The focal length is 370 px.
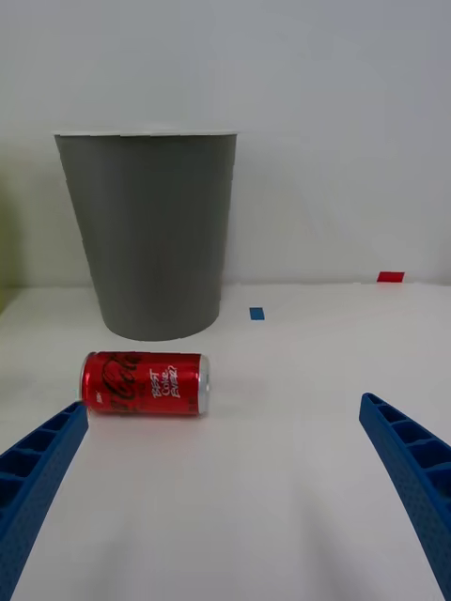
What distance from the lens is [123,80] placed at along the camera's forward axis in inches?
18.30

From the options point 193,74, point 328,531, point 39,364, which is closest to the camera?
point 328,531

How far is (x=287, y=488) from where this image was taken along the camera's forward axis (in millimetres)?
263

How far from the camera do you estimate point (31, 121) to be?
18.85 inches

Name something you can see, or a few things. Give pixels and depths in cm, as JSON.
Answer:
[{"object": "red can", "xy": [144, 383], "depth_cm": 30.3}, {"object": "gray bin", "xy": [149, 234], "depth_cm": 37.8}]

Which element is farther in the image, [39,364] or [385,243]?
[385,243]

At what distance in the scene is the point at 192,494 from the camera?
0.258 m

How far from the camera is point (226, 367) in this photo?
0.396 metres

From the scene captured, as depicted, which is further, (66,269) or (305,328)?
(66,269)

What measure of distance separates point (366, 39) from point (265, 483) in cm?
52.6

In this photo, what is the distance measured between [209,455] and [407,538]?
143mm

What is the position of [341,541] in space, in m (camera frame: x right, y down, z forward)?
(0.074, 0.151, 0.229)

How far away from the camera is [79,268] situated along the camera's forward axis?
22.60 inches

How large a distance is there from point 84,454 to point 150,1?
498 millimetres

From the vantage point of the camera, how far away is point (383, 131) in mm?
513

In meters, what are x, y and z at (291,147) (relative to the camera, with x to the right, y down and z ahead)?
(0.095, -0.216, 0.515)

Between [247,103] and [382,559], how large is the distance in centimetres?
50.0

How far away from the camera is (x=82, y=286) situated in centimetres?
58.7
